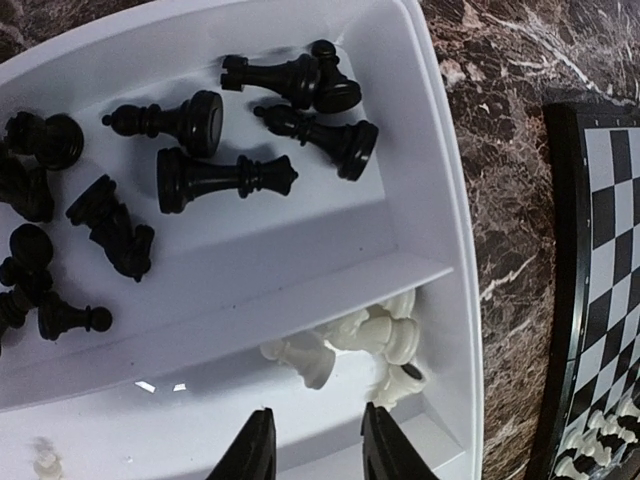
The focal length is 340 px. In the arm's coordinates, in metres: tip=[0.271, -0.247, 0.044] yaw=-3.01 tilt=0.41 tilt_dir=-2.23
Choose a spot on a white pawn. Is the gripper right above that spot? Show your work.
White pawn: pixel (314, 364)
Going straight down, the gripper lands at: (296, 379)
Gap right in the picture ≈ 0.004 m
Gap up in the picture ≈ 0.010 m
Picture right, in the arm's axes = (cos(yaw), sin(yaw)) = (cos(-3.01), sin(-3.01)) = (-0.991, -0.131)
Picture up, in the arm's axes = (-sin(yaw), cos(yaw)) = (0.131, -0.991)
Move = gap right × picture right + gap up × picture up = 0.004 × (-0.991, -0.131) + 0.010 × (0.131, -0.991) = (-0.003, -0.010) m
Goal = tip + move = (0.271, -0.247) + (-0.003, -0.010) = (0.268, -0.257) m
Length of the move = √((-0.003)² + (-0.010)²) = 0.010 m
Lined up (within 0.02 m)? 0.010 < 0.02, so yes
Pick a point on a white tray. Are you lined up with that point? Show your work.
White tray: pixel (263, 267)
Going straight down, the gripper lands at: (296, 379)
Gap right in the picture ≈ -0.009 m
Gap up in the picture ≈ 0.044 m
Picture right, in the arm's axes = (cos(yaw), sin(yaw)) = (cos(-3.01), sin(-3.01)) = (-0.991, -0.131)
Picture up, in the arm's axes = (-sin(yaw), cos(yaw)) = (0.131, -0.991)
Move = gap right × picture right + gap up × picture up = -0.009 × (-0.991, -0.131) + 0.044 × (0.131, -0.991) = (0.015, -0.042) m
Goal = tip + move = (0.271, -0.247) + (0.015, -0.042) = (0.286, -0.289) m
Length of the move = √(0.015² + (-0.042)²) = 0.045 m
Lined up (within 0.02 m)? 0.045 ≥ 0.02, so no
